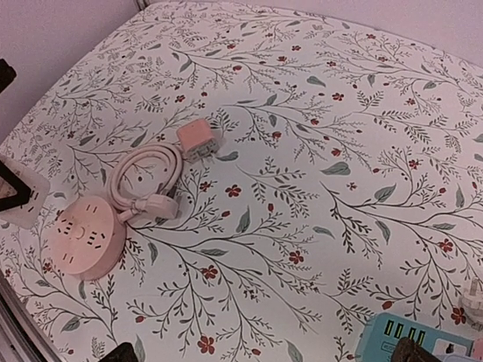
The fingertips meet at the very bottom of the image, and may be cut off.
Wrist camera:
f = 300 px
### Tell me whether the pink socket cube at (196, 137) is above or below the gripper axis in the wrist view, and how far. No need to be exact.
Up by 2 cm.

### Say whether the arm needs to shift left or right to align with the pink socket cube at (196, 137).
Left.

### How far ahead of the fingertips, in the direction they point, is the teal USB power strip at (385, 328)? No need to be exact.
10 cm.

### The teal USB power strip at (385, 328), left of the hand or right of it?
Right.

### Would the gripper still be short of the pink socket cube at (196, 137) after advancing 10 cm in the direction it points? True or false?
True.

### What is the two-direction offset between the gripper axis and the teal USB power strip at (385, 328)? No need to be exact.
Right by 10 cm and down by 10 cm.

